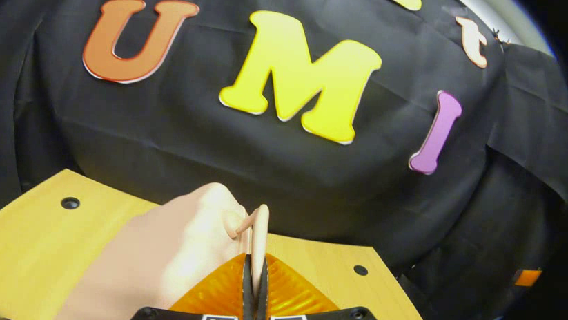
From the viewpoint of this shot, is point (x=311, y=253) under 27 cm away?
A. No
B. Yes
A
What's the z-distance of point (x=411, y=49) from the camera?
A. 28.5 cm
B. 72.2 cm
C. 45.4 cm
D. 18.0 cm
C
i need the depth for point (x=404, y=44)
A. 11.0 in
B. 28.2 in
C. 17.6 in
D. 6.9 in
C
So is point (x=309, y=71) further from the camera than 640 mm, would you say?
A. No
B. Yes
A
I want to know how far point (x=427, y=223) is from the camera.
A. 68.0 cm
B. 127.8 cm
A
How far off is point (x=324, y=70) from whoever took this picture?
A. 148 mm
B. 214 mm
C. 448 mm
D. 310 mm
C
